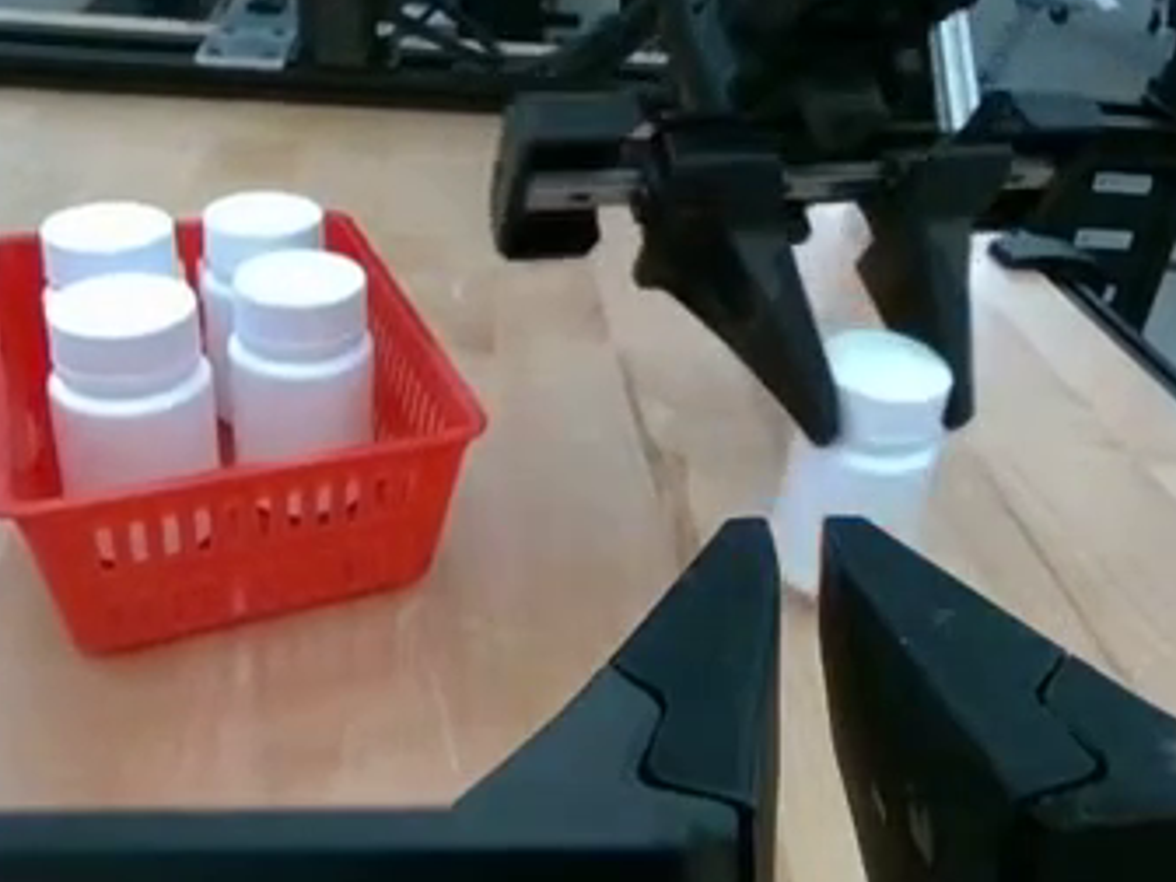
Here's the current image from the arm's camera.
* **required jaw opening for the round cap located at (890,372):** 3.1 cm
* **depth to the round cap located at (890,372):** 30.4 cm
